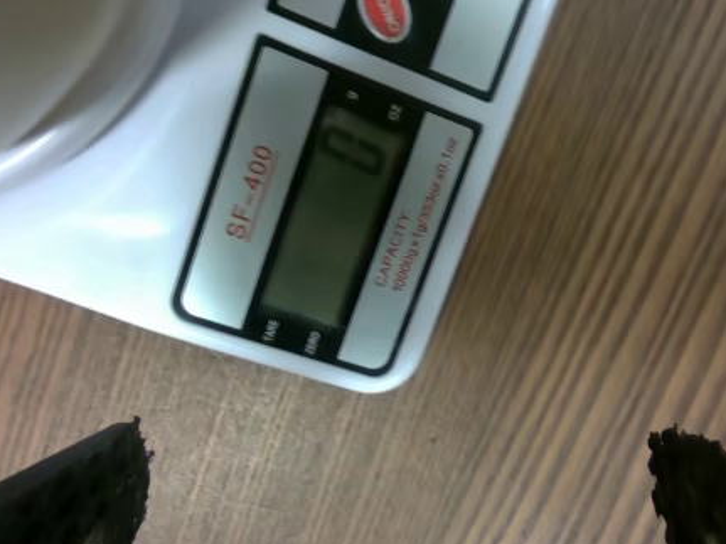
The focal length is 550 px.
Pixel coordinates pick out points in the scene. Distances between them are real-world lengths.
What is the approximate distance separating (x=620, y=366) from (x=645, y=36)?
0.301ft

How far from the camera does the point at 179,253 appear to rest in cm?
13.1

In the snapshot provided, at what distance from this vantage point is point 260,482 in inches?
6.42

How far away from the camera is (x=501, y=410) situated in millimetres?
156

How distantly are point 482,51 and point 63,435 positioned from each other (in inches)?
6.09

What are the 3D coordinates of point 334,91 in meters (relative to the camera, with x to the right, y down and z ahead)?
(-0.006, -0.041, 0.126)

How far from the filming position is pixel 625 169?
0.472 ft

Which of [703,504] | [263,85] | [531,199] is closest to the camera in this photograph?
[703,504]

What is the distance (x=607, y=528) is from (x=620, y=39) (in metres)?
0.142

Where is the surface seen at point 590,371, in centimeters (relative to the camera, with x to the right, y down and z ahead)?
(6.6, 2.9, 15.3)

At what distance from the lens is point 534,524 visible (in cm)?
16.1

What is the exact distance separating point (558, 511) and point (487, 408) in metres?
0.040

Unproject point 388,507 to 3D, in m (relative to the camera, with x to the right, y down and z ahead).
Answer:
(0.008, 0.070, 0.162)

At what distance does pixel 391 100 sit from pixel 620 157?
6.7cm

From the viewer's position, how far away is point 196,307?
0.438 feet

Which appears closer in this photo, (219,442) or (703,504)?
(703,504)

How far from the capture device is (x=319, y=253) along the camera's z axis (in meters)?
0.133

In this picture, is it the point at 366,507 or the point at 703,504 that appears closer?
the point at 703,504

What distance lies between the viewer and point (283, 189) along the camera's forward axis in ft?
0.425

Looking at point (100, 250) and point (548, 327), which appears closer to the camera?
point (100, 250)

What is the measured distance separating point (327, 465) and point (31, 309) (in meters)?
0.093

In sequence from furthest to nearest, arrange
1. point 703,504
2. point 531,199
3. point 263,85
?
point 531,199
point 263,85
point 703,504

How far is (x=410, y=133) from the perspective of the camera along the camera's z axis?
0.423ft
